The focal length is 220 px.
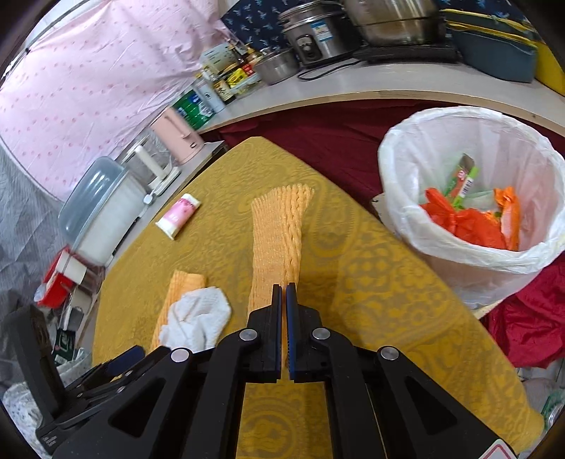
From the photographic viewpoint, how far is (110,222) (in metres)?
0.632

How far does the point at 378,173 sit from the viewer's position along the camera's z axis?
615mm

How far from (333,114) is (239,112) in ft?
1.102

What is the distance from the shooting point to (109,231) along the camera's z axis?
64.0cm

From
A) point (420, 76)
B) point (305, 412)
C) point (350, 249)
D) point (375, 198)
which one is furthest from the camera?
point (375, 198)

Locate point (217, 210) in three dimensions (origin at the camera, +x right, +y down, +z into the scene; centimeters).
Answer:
(-11.3, -4.6, 35.8)

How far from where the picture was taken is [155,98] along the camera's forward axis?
0.763 metres

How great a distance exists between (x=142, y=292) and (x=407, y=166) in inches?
19.23

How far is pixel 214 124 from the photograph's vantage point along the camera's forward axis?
2.516 feet

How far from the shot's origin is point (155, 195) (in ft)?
2.430

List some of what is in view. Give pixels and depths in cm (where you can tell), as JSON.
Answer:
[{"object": "orange foam net", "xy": [277, 233]}, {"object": "lined trash bin", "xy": [459, 254], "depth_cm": 12.1}, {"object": "yellow tablecloth", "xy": [371, 282], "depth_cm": 16.2}]

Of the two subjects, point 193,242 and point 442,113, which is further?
point 193,242

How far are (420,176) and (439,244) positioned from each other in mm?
191

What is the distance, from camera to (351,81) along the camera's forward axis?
37.3 cm

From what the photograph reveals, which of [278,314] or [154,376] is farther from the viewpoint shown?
[278,314]

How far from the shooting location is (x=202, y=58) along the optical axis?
0.843m

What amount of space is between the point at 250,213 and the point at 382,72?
1.397ft

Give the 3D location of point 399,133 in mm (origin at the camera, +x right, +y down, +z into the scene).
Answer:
(146, -131, 225)
